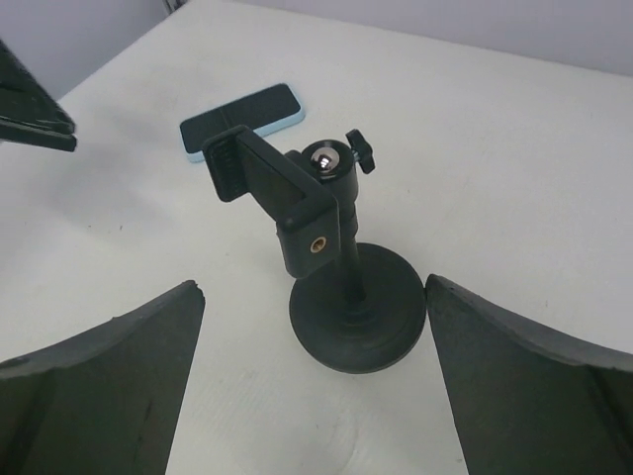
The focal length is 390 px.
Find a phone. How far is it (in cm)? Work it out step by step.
Location: (271, 109)
Opposite edges: (184, 144), (297, 99)
Size in the image = √((297 − 184)² + (144 − 99)²) = 122 px
Real size ≈ 14.6 cm
Distance from the camera = focal length × real size / size in the image = 390 × 14.6 / 122 = 46.7 cm
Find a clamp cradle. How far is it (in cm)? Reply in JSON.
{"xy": [357, 297], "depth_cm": 29.9}
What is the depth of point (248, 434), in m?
0.284
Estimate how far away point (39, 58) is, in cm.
60.3
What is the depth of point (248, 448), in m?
0.279
